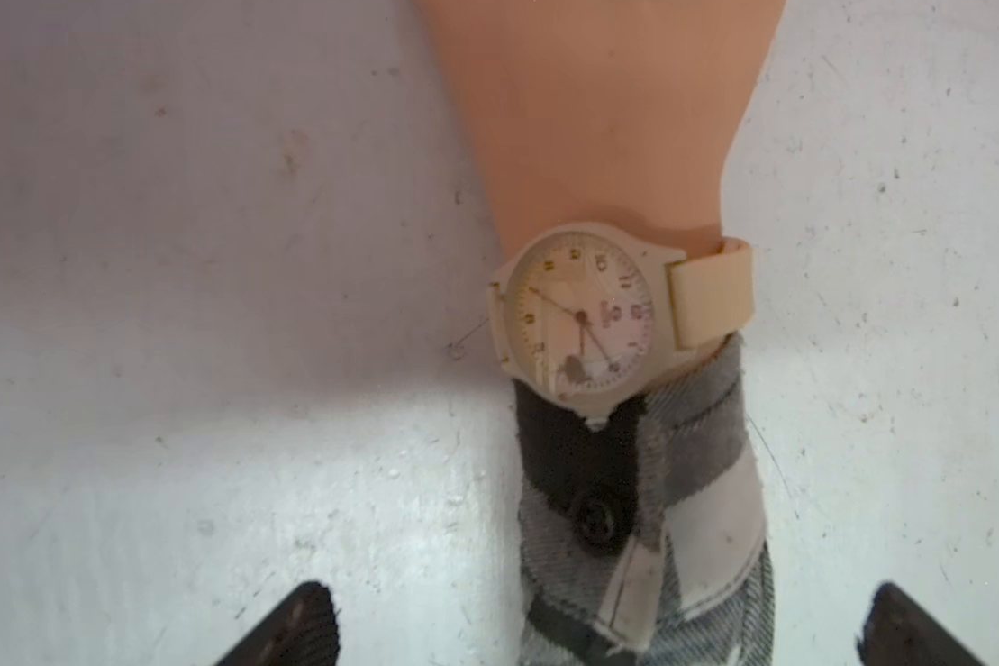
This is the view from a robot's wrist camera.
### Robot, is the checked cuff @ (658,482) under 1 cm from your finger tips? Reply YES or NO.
NO

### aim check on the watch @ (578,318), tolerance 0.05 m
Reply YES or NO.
YES

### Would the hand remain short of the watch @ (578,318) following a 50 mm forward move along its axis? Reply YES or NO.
NO

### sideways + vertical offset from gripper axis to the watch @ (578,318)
left 0.1 cm and up 3.3 cm

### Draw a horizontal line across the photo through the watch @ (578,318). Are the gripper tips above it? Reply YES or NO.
NO

